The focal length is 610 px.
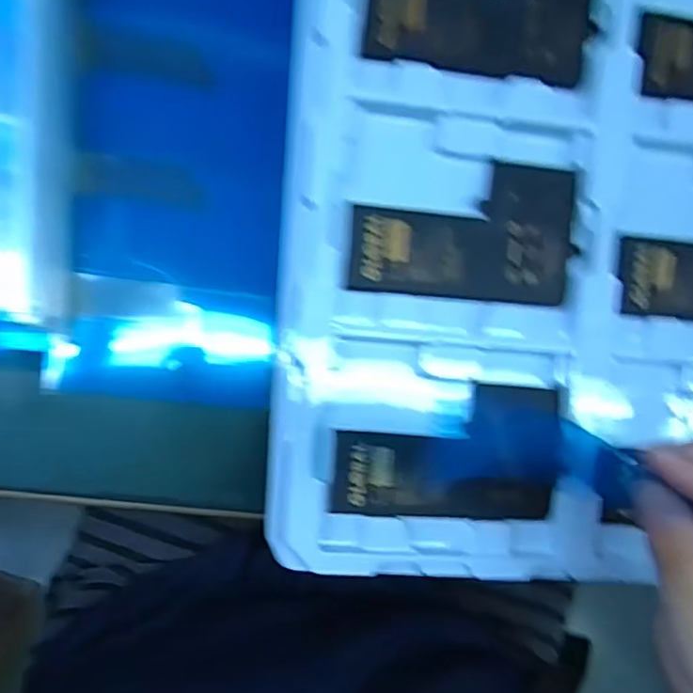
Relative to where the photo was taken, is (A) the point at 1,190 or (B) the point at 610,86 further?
(B) the point at 610,86

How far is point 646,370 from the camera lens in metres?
0.314

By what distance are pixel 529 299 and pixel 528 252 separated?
0.072 ft

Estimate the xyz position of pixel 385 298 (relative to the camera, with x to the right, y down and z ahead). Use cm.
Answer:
(1.7, -2.0, 29.0)

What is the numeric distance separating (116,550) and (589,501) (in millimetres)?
307

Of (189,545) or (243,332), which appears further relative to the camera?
(189,545)

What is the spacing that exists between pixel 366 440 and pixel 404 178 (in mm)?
122

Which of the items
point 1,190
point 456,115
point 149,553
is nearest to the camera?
point 1,190

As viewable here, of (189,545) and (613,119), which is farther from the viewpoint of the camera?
(189,545)

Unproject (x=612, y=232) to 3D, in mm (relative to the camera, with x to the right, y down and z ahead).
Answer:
(124, -50, 316)

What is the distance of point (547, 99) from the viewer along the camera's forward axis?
0.311m

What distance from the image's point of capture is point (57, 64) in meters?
0.281

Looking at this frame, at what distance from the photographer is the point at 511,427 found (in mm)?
299

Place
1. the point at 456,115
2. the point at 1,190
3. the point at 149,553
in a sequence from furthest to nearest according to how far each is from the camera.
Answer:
the point at 149,553 → the point at 456,115 → the point at 1,190

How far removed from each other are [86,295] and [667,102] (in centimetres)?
29.4

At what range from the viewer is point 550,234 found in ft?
1.016

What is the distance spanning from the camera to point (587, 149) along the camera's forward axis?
312 mm

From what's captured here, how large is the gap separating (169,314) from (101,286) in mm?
36

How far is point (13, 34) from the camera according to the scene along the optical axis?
26.7 centimetres

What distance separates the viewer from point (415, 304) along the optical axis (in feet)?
0.962

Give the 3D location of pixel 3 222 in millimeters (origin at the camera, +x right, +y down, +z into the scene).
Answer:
(-149, -52, 259)

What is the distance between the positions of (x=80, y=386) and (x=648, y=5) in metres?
0.329

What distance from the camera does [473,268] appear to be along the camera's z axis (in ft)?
0.982
